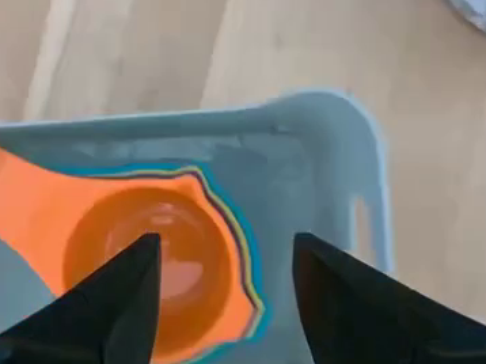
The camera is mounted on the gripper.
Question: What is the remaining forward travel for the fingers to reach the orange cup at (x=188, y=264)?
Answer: Still 2.0in.

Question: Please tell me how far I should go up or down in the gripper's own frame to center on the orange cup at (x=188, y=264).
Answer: It's 1.4in down.

